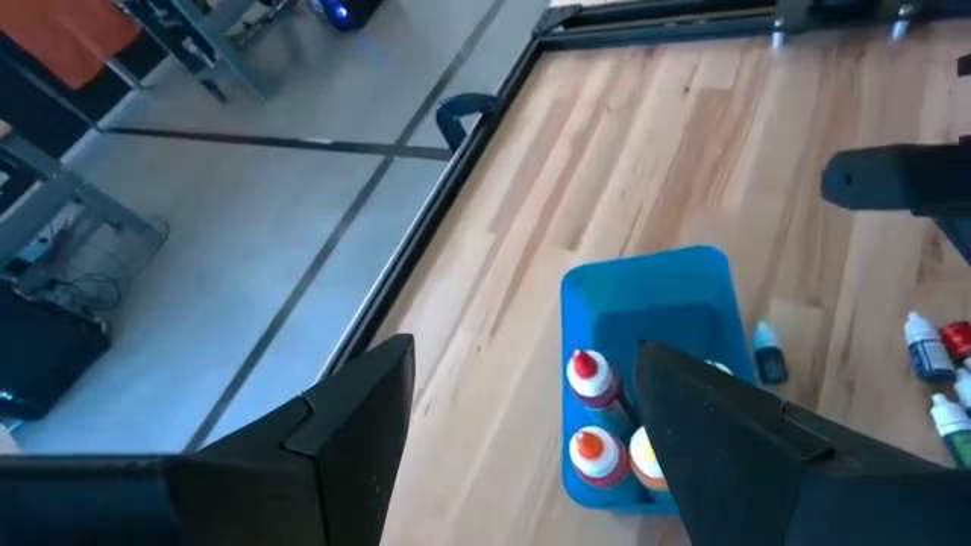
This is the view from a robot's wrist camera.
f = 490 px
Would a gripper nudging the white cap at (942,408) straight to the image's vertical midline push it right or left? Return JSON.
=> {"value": "left"}
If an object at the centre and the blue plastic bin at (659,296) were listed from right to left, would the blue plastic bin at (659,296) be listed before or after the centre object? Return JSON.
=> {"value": "before"}
